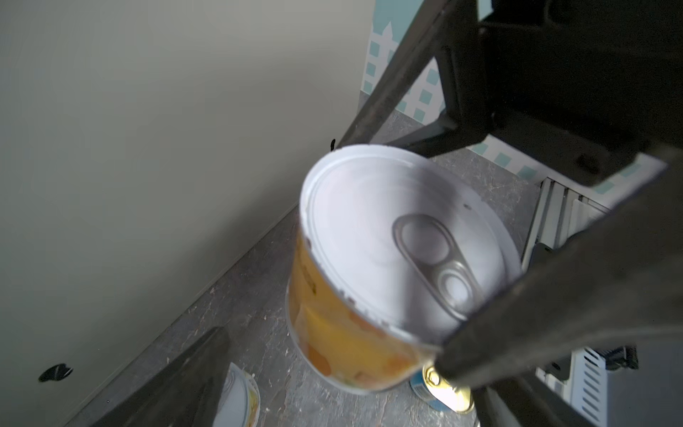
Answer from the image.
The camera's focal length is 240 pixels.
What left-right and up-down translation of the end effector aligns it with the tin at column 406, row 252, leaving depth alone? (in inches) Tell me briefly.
Move 0.7 inches right and 1.8 inches up to align with the tin at column 406, row 252.

